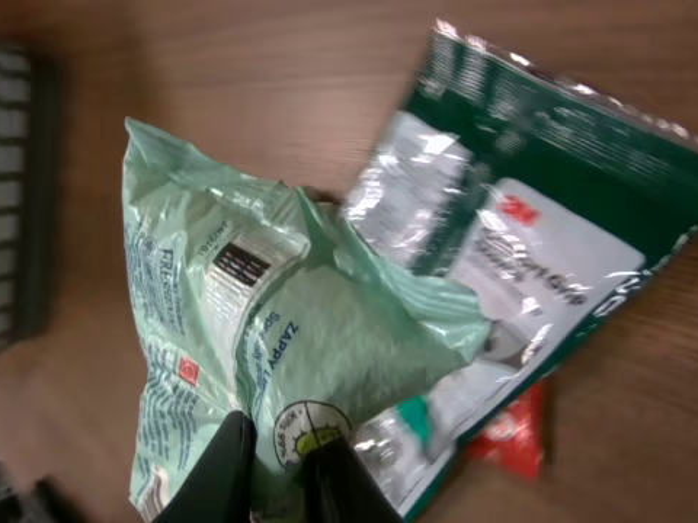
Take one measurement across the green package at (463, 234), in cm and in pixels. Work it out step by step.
True size ≈ 13.5 cm
Endpoints: (376, 147), (576, 346)
Apparent size = √((576 - 376)² + (346 - 147)²) = 282 px
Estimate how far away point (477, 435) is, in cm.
22.4
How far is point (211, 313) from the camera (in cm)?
10.7
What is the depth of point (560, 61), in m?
0.213
